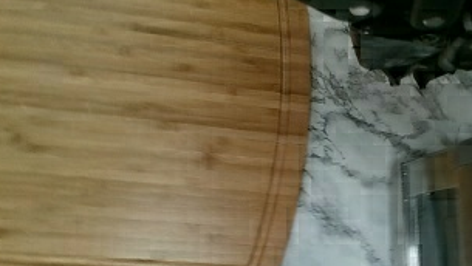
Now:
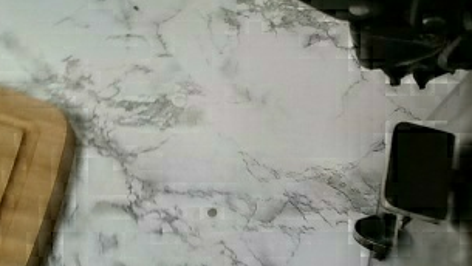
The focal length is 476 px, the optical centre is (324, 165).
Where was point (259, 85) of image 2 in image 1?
out of view
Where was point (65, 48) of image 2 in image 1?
out of view
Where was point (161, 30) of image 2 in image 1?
out of view
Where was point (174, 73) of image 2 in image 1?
out of view
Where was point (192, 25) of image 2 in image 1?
out of view
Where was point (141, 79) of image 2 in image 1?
out of view
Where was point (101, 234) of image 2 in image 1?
[335, 50]
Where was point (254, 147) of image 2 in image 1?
out of view
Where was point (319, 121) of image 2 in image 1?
out of view
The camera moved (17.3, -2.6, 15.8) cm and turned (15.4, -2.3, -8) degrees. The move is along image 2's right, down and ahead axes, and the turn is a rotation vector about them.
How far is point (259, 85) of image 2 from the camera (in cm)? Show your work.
In image 1: out of view, so can't triangulate
Depth ≈ 36.1 cm
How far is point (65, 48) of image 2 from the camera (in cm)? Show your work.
In image 1: out of view, so can't triangulate
Depth ≈ 34.3 cm
